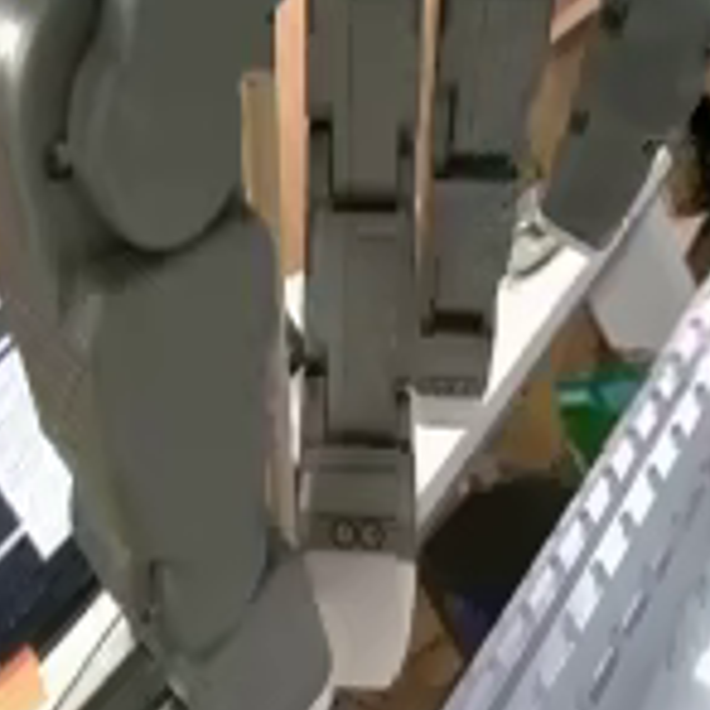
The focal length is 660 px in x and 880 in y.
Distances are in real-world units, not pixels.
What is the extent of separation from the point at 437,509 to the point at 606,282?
1.123ft

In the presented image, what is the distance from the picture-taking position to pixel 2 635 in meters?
0.796

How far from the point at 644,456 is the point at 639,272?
56.3 cm

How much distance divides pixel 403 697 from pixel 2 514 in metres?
1.137

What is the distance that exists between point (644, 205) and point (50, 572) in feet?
2.708

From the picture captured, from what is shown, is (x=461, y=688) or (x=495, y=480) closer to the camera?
(x=461, y=688)

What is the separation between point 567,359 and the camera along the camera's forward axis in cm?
215.3

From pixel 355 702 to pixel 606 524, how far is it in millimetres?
1598

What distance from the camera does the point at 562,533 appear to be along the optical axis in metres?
0.330

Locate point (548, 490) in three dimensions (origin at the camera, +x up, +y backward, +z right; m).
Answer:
(-0.153, -1.003, 0.289)

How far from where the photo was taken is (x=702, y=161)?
2.295 metres

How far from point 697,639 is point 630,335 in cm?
65.9

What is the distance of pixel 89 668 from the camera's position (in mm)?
890

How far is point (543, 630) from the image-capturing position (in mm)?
292

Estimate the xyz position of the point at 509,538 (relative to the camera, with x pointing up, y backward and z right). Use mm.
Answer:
(-203, -975, 225)

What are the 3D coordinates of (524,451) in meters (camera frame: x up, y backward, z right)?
(-0.236, -2.158, 0.544)

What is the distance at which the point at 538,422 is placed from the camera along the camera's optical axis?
7.022 feet

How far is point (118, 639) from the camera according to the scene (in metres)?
0.888

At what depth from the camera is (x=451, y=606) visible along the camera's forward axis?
1030 mm
